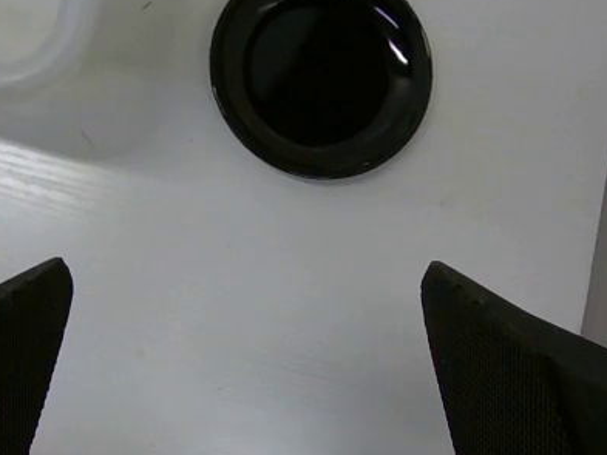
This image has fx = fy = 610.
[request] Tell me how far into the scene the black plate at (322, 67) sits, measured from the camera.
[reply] about 402 millimeters
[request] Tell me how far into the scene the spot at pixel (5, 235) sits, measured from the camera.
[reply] about 368 millimeters
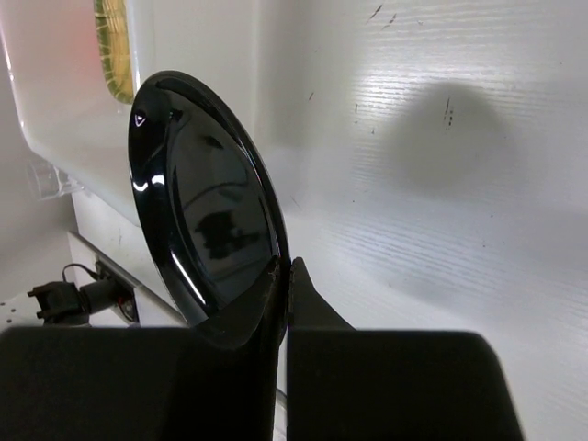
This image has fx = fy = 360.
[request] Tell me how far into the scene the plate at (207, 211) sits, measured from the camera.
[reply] about 193 millimeters
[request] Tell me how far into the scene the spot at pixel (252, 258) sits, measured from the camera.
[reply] about 178 millimeters
